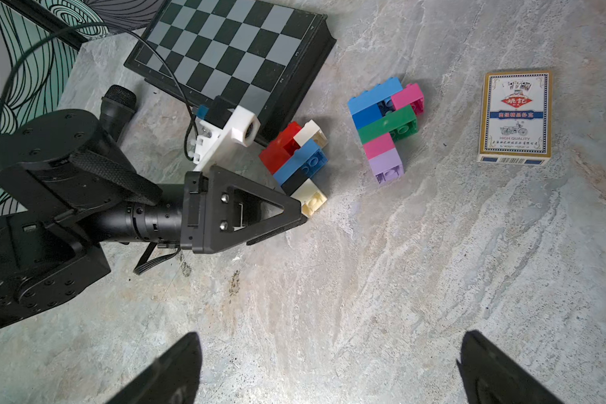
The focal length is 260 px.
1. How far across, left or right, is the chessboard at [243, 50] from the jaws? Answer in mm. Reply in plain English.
With respect to the gripper tips, the lateral displacement of the chessboard at [243, 50] is 125 mm to the left.
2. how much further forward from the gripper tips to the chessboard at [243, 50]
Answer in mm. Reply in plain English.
Depth-wise, along the approach, the chessboard at [243, 50] lies in front of the fingers by 363 mm.
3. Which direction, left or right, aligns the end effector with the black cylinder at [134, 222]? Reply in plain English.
With the gripper as reference, the black cylinder at [134, 222] sits to the left.
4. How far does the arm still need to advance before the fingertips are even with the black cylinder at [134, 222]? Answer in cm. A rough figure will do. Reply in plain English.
In the gripper's forward direction, the gap from the tips to the black cylinder at [134, 222] measures 14 cm.
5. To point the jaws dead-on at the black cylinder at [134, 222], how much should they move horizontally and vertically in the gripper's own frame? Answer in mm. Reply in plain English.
To center the black cylinder at [134, 222] on the tool axis, the gripper moves 178 mm to the left and 40 mm down.
